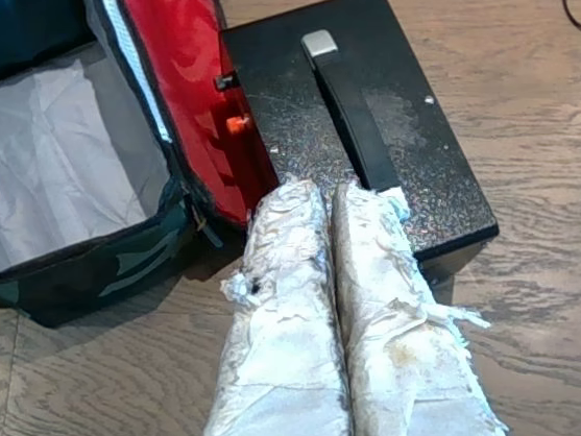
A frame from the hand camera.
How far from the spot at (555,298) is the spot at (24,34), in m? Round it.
0.62 m
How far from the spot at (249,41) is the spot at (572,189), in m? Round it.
0.39 m
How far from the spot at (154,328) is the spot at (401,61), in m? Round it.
0.35 m
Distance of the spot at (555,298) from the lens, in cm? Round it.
71 cm
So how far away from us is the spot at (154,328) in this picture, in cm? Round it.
68 cm
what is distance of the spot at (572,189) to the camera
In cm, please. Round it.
75 cm
